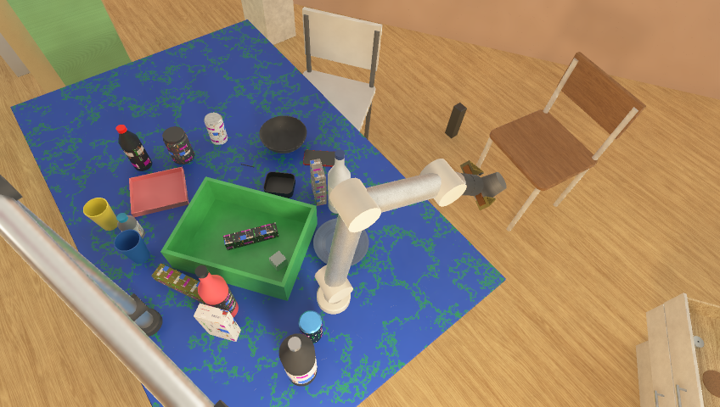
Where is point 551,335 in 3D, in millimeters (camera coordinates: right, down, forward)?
(987, 680, 2149)

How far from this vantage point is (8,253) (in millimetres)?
2217

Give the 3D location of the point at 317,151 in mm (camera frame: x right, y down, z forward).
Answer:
(-172, -209, 1668)

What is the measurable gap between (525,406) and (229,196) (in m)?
1.650

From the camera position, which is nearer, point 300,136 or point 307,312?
point 307,312

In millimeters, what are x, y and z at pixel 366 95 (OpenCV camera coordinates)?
(36, -614, 2366)

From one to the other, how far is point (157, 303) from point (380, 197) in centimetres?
85.0

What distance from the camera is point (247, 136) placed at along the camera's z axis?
169.8 cm

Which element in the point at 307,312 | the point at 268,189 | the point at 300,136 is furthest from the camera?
the point at 300,136

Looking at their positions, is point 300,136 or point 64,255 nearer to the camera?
point 64,255

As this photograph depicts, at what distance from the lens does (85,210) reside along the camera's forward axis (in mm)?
1355

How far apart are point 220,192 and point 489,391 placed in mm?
1538

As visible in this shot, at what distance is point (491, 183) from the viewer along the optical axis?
1257mm

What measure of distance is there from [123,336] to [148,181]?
1.089 meters

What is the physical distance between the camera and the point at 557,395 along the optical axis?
199.3cm

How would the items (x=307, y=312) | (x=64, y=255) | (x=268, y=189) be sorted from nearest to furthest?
(x=64, y=255) → (x=307, y=312) → (x=268, y=189)

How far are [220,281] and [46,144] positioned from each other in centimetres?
105.7

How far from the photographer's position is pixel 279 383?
47.46 inches

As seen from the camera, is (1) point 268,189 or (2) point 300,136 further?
(2) point 300,136

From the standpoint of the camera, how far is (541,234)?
2473 millimetres

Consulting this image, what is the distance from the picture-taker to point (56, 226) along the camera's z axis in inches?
91.27

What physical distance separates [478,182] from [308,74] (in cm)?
158.7

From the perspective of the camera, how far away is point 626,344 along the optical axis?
2.145 m
